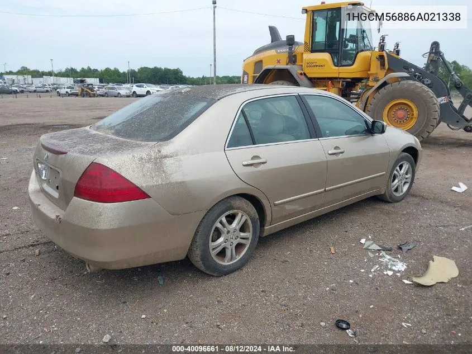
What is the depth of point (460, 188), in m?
5.64
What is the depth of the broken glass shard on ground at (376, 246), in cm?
372.9
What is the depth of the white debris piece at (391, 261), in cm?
339.6
